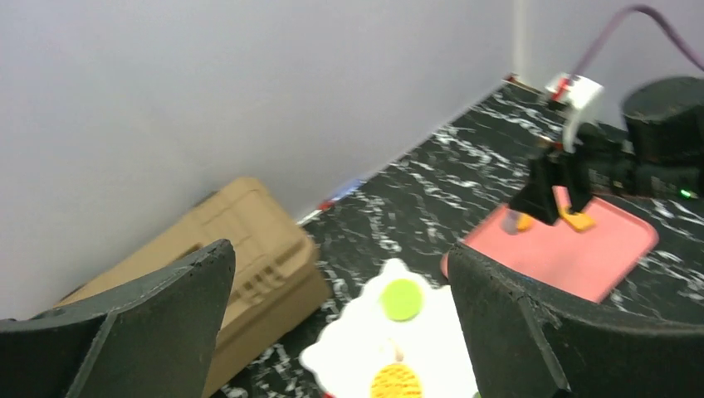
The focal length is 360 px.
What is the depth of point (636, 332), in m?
0.055
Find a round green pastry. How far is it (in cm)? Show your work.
Pixel: (402, 294)
Edges: (382, 306), (421, 293)
Apparent size = √((421 − 382)² + (306 − 293)²) = 41 px
Real size ≈ 4.3 cm
Depth = focal length × real size ÷ apparent size = 360 × 4.3 ÷ 41 = 37.8 cm
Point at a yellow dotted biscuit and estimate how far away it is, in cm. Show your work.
Pixel: (397, 381)
Edges: (374, 380), (418, 380)
Apparent size = 418 − 374 = 44 px
Real size ≈ 4.1 cm
Depth = focal length × real size ÷ apparent size = 360 × 4.1 ÷ 44 = 33.5 cm
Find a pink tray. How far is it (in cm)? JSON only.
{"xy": [580, 261], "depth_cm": 60.3}
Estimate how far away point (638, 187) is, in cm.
36.1
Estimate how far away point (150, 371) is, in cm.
8.5
